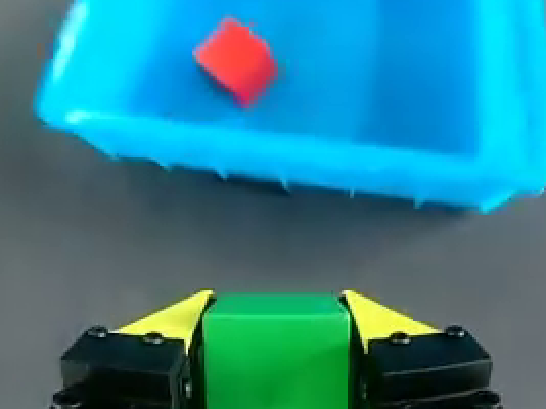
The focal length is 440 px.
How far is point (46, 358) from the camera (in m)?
0.203
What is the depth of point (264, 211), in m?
0.224
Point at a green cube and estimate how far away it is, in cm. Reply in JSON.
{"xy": [275, 365], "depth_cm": 8.8}
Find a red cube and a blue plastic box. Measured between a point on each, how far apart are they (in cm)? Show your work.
Red cube: at (236, 58), depth ≈ 21.7 cm
Blue plastic box: at (495, 93), depth ≈ 20.5 cm
Offset across the image ≈ 13.5 cm
Depth offset = 21.7 - 20.5 = 1.2 cm
Total distance = √(offset across the image² + depth offset²) = √(13.5² + 1.2²) = 13.6 cm
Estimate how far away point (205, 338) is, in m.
0.089
